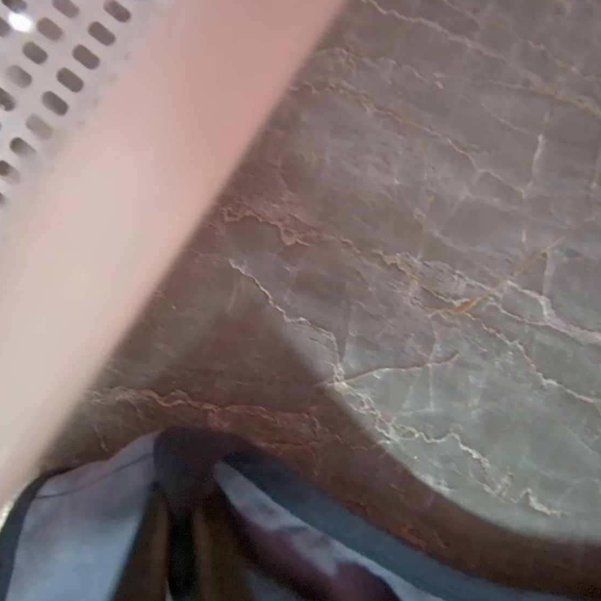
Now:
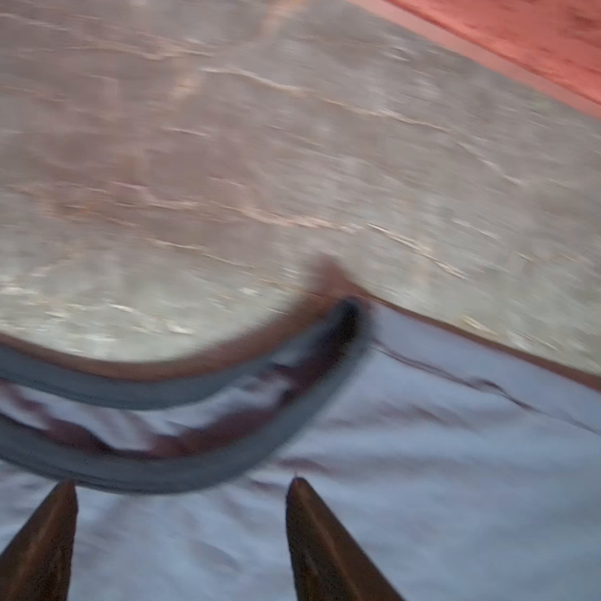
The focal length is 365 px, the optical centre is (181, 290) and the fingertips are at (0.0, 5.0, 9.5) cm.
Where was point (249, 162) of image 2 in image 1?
out of view
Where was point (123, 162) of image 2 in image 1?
[527, 257]
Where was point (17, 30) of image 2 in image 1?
[434, 45]
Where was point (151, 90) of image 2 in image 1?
[594, 166]
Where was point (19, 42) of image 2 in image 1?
[434, 63]
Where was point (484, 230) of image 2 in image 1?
out of view
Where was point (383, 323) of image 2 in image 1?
out of view
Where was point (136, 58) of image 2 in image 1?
[585, 116]
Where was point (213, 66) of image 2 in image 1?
out of view
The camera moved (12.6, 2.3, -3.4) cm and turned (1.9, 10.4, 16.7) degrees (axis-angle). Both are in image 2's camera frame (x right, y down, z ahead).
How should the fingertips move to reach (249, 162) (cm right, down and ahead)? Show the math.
Match in image 1: out of view, so can't triangulate
Depth by eye ≈ 20.4 cm
Right of the camera ≈ 3.8 cm
Down from the camera ≈ -6.7 cm
From the fingertips = (right, down, depth) - fingertips = (3.8, -6.7, 20.4) - (0.0, 5.0, 9.5) = (3.8, -11.7, 10.9) cm
Would closing now pinch that exact spot? no
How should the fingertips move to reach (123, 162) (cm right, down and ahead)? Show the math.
Match in image 1: (527, 257)
Lens distortion: small
Without the rotation = (527, 257) rotated by (-1.9, -10.4, -16.7) degrees = (400, 197)
Parallax in x = 400 - 123 = 277 px
Pixels from centre = 400 - 181 = 219 px
Depth = (focal length · move right - pixels from centre · move ahead) / parallax = (365 · 12.6 - 219 · (-3.4)) / 277 = (4599 - (-744.6)) / 277 = 5343.6 / 277 = 19.3 cm
Right of the camera ≈ -3.1 cm
Down from the camera ≈ -6.4 cm
From the fingertips = (right, down, depth) - fingertips = (-3.1, -6.4, 19.3) - (0.0, 5.0, 9.5) = (-3.1, -11.4, 9.8) cm
Would closing now pinch that exact spot? no
